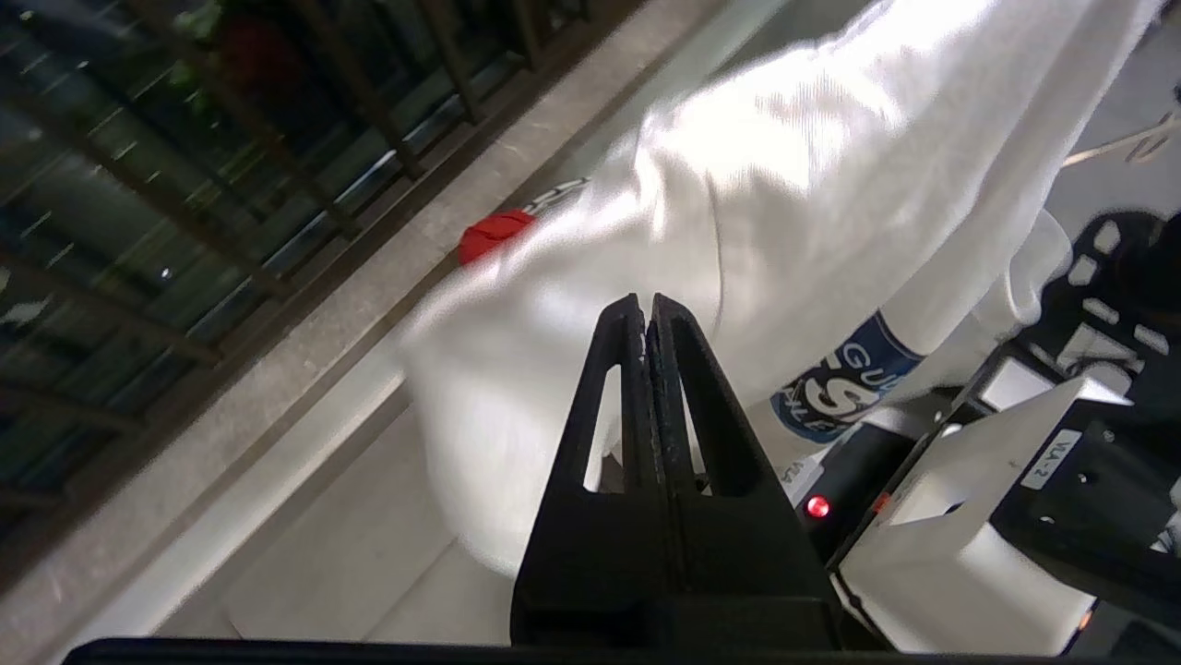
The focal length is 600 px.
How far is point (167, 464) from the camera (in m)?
0.856
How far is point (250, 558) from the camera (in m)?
1.053
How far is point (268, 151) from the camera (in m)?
0.740
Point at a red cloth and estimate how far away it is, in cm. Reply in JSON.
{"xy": [502, 224], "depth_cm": 82.2}
